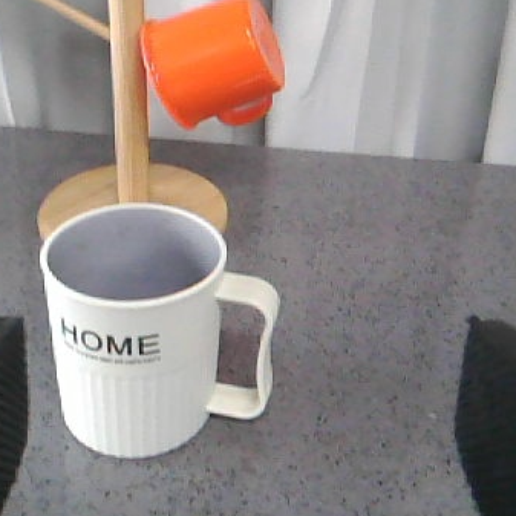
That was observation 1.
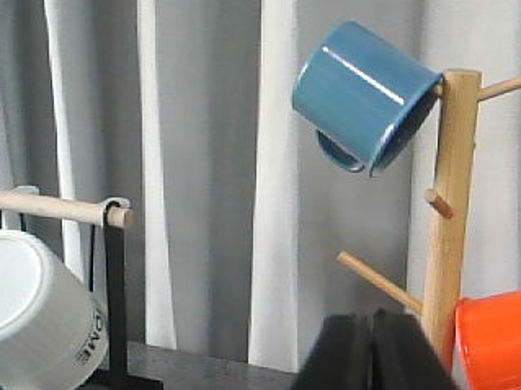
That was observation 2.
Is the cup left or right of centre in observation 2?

right

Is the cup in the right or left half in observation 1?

left

